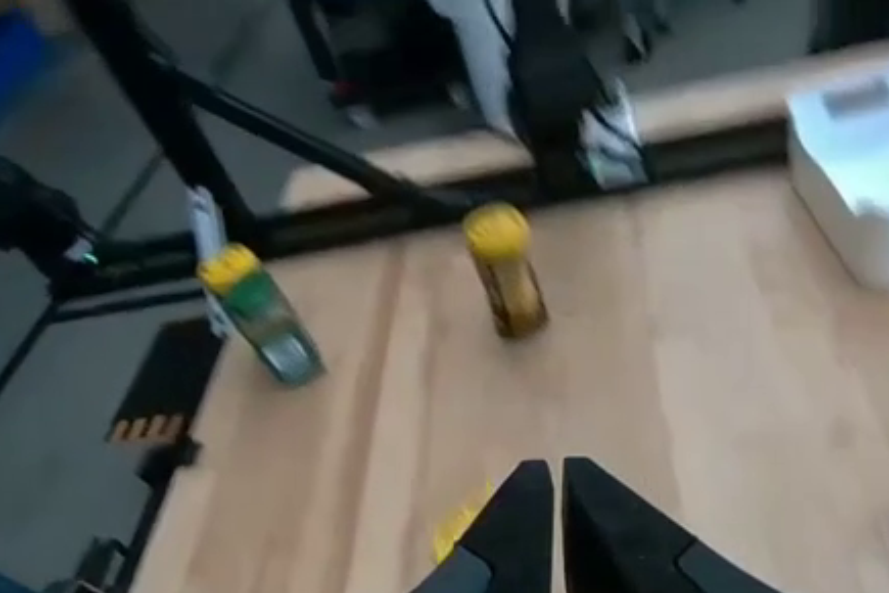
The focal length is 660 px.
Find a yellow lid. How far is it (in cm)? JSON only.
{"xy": [497, 232], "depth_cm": 51.2}
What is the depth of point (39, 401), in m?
2.064
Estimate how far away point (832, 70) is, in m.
0.737
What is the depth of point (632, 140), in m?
0.688
